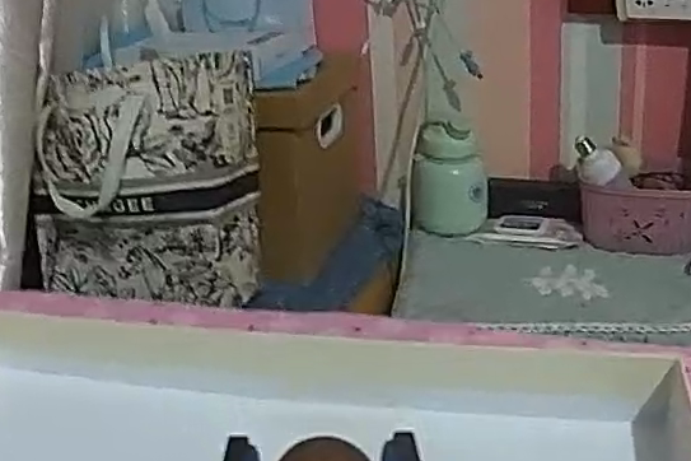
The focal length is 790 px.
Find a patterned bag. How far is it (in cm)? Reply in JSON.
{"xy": [146, 154], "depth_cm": 82.8}
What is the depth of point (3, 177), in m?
0.70
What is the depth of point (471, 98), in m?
1.16
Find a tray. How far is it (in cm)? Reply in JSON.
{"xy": [19, 447], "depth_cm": 32.0}
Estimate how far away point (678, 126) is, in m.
1.09
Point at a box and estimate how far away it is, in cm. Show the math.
Location: (309, 130)
Endpoints: (307, 82), (312, 278)
Size in pixels = √((312 - 307)² + (278 - 82)²) = 196 px
True size ≈ 27.0 cm
Depth = focal length · true size / size in pixels = 790 · 27.0 / 196 = 108.8 cm
